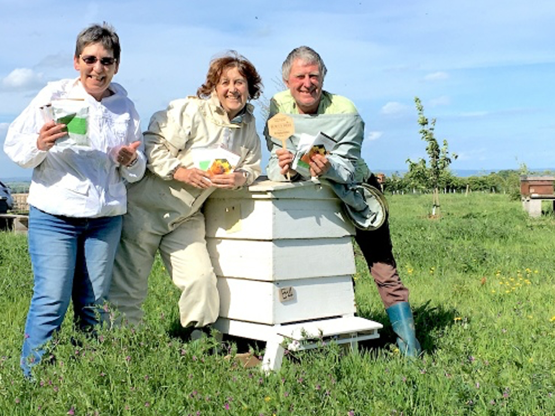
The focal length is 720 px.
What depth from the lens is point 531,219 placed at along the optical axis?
55.8ft

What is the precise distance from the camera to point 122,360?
3.74 metres

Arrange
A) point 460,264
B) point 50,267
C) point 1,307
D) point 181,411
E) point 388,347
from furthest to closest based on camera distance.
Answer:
1. point 460,264
2. point 1,307
3. point 388,347
4. point 50,267
5. point 181,411

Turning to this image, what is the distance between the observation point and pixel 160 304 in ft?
21.1

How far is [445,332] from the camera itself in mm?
5609

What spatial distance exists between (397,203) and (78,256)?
2421 centimetres

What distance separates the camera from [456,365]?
4.55 m

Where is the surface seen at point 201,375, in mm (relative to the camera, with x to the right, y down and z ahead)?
(-418, 916, 3932)

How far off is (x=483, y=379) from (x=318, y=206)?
146cm

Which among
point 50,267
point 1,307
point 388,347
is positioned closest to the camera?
point 50,267

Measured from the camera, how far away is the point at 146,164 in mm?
4496

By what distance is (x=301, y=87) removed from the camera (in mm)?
4688

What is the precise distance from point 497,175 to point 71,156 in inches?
2191

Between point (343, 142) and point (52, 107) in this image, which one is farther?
point (343, 142)

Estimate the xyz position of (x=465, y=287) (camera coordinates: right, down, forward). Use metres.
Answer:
(2.01, 0.85, 7.68)

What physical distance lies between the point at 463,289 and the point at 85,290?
449 cm

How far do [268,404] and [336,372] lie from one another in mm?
747

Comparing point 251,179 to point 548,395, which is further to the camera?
point 251,179

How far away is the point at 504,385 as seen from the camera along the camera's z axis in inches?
156

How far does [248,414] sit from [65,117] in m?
1.87

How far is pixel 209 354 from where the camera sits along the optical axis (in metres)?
4.89

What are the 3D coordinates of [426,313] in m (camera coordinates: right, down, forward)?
(1.31, 0.93, 6.31)
